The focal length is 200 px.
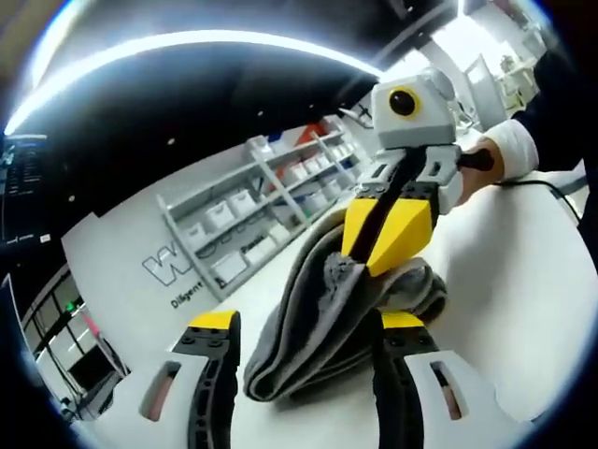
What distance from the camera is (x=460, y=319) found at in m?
0.10

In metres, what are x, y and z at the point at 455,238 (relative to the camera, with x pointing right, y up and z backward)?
(0.185, -0.017, -0.188)

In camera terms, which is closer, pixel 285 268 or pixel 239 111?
pixel 285 268

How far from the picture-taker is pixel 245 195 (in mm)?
2415

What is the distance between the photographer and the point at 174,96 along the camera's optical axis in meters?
1.56

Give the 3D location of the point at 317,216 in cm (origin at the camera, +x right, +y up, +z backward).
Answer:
(22.6, 12.1, -305.8)

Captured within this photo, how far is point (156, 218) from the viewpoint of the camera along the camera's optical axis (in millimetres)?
2228

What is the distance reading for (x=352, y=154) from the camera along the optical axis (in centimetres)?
472.0

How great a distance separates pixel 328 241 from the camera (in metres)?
0.12

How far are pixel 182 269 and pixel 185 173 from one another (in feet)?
4.91

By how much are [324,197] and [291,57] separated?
7.986ft

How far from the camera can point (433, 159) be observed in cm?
12.3

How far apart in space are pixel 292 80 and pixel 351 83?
7.385 ft

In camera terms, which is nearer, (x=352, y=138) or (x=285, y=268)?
(x=285, y=268)

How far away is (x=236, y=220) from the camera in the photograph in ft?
7.21

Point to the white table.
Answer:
(523, 281)

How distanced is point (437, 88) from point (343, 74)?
4.79m

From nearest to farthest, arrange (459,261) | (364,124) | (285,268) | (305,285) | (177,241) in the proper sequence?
(305,285)
(459,261)
(285,268)
(364,124)
(177,241)
